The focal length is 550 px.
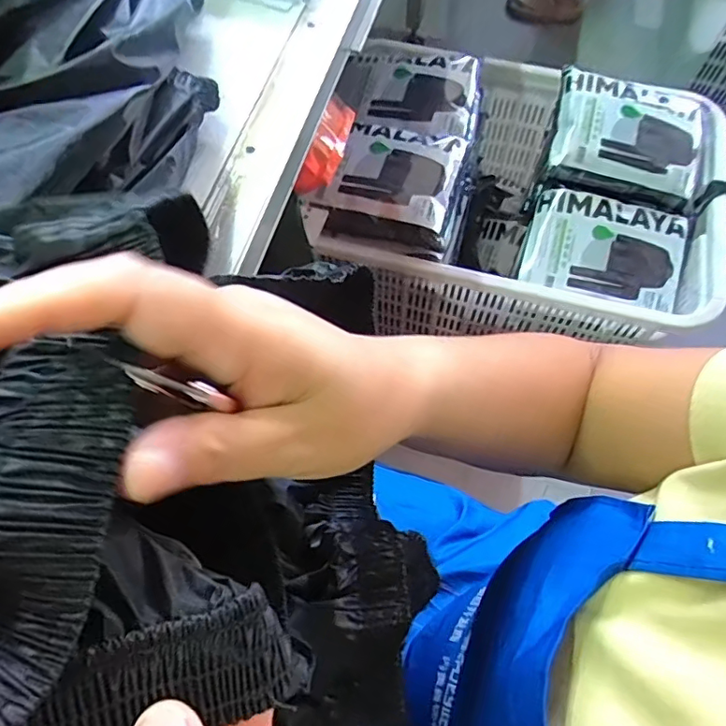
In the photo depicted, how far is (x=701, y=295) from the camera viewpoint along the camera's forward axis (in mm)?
1073

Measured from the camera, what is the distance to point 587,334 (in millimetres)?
1137

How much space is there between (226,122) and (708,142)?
1.107 m

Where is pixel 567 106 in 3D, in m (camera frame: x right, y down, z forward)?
(0.447, -0.561, 1.203)

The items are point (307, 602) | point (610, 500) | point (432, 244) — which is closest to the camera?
point (307, 602)

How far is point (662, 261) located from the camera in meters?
1.106

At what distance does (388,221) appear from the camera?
1.009 meters

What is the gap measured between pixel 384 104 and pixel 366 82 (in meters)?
0.058

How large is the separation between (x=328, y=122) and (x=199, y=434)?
2.255ft

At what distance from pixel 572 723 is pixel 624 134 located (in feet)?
3.981

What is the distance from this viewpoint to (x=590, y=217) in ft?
3.679

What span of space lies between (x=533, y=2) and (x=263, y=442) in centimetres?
288.4

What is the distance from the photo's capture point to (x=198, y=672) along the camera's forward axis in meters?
0.142

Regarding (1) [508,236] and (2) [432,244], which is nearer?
(2) [432,244]

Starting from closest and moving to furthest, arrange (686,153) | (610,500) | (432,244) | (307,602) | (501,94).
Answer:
(307,602) → (610,500) → (432,244) → (686,153) → (501,94)

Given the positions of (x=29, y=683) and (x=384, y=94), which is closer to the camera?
(x=29, y=683)

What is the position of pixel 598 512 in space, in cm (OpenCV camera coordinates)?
(12.9, 8.2, 30.1)

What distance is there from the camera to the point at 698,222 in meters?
1.139

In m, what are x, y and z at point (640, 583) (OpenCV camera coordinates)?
(0.126, 0.100, 0.249)

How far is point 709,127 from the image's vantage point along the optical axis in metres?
1.166

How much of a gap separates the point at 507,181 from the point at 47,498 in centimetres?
164.6

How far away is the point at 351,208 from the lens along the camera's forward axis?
1015 mm

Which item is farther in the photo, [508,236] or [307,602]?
[508,236]
